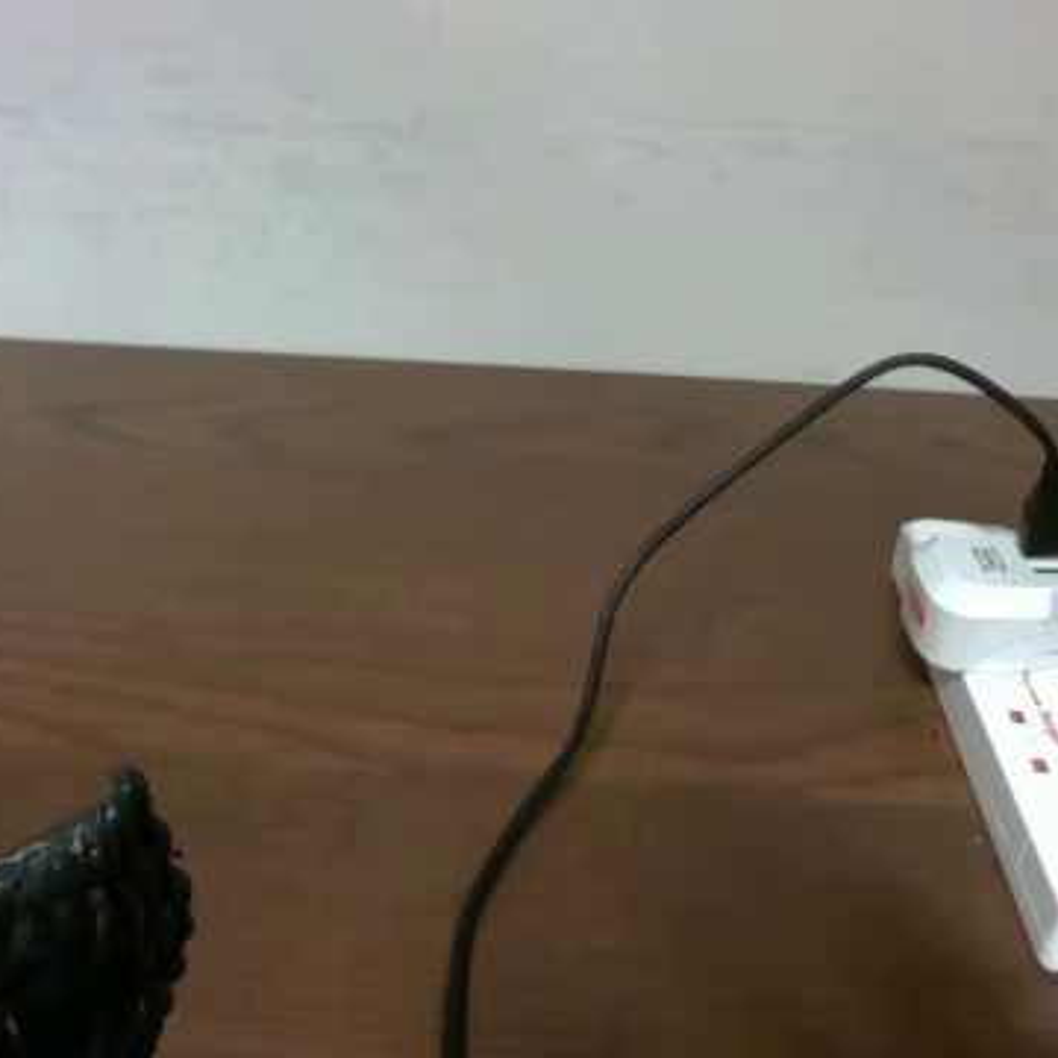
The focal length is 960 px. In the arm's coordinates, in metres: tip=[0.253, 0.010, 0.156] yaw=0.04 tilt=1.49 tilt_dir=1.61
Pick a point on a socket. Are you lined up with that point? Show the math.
Socket: at (1050, 809)
Going straight down, the gripper lands: below the picture
Offset right in the picture: about 0.131 m
Offset up in the picture: about 0.142 m
Picture right, in the arm's axes = (cos(yaw), sin(yaw)) = (cos(0.04), sin(0.04)) = (0.999, 0.040)
Picture up, in the arm's axes = (-sin(yaw), cos(yaw)) = (-0.040, 0.999)
Move = offset right * picture right + offset up * picture up = 0.131 * (0.999, 0.040) + 0.142 * (-0.040, 0.999) = (0.125, 0.147) m
Target = tip + move = (0.253, 0.010) + (0.125, 0.147) = (0.378, 0.157) m
Length of the move = sqrt(0.125^2 + 0.147^2) = 0.193 m
Lined up (within 0.02 m)? 0.193 >= 0.02, so no
